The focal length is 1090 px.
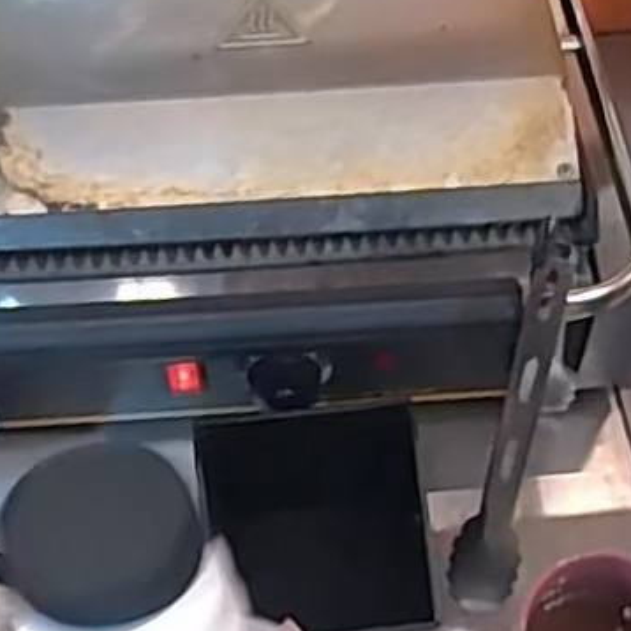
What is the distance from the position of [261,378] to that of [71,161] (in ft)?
0.541

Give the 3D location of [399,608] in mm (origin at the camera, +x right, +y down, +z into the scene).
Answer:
(43, 150, 556)

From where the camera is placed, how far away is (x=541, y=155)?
1.947 feet

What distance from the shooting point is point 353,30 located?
2.054 feet

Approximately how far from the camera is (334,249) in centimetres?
60.0

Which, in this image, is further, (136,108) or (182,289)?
(182,289)

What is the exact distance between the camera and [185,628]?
0.214 meters

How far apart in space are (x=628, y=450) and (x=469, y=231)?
19.4 centimetres

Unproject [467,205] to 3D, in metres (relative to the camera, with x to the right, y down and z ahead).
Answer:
(0.084, -0.061, 0.598)

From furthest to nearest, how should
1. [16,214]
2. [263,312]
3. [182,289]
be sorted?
[182,289] → [16,214] → [263,312]

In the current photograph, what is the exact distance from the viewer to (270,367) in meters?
0.638

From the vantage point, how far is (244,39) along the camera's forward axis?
24.56 inches

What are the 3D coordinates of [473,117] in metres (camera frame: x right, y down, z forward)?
(0.087, -0.109, 0.597)

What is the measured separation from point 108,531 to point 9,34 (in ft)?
1.605

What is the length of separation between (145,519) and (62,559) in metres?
0.017

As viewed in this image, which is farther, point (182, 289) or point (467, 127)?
point (182, 289)

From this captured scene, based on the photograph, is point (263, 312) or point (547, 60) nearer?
point (263, 312)

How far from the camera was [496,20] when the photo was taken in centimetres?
62.9

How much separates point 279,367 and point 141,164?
0.140m

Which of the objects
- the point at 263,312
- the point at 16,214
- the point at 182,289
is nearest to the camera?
the point at 263,312

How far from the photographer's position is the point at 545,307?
0.504m

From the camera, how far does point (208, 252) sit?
59.8 cm

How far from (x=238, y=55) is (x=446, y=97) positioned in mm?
120
